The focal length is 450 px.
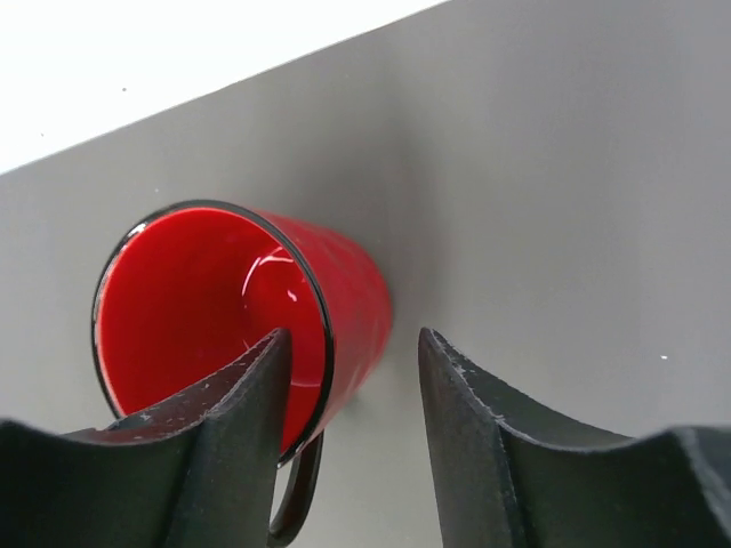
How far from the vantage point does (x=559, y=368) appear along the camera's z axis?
0.608ft

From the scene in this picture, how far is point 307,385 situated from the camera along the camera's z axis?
0.213 m

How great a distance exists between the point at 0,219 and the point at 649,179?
353 millimetres

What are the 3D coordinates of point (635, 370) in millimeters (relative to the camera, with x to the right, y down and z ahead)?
(108, 37, 177)

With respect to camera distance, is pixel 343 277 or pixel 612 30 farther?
pixel 612 30

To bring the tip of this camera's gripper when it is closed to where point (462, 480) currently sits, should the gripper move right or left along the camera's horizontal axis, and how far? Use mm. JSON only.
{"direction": "right", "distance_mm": 23}

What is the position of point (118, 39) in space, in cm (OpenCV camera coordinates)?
(-14.0, -13.5, 25.0)

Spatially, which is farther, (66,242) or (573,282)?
(66,242)

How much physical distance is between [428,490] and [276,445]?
0.351ft

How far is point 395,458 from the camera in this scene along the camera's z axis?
20.7 cm

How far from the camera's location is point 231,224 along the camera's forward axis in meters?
0.164

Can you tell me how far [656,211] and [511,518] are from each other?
0.156 m

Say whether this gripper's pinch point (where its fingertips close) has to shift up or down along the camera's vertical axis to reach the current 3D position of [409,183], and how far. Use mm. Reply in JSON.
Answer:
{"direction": "up", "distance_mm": 62}

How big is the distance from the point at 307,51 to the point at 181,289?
0.127m

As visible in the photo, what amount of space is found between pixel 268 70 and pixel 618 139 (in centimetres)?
16.1

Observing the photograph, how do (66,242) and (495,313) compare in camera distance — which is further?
(66,242)

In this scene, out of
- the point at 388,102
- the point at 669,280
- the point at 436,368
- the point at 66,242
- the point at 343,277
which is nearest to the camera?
the point at 436,368

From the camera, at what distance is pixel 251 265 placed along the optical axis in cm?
21.5

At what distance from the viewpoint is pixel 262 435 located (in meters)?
0.108

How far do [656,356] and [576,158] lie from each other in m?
0.085

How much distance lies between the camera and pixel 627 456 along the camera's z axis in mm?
40

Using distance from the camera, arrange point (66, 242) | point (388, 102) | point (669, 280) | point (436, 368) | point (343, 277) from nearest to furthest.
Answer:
point (436, 368), point (343, 277), point (669, 280), point (388, 102), point (66, 242)

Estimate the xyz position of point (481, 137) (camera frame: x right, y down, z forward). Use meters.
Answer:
(0.050, -0.060, 0.191)

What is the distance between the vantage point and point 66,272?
26.1 centimetres

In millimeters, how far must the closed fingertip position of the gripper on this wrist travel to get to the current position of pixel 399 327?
58

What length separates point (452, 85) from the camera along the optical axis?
193mm

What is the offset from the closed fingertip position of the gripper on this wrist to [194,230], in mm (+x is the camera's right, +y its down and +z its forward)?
(-57, -37, 9)
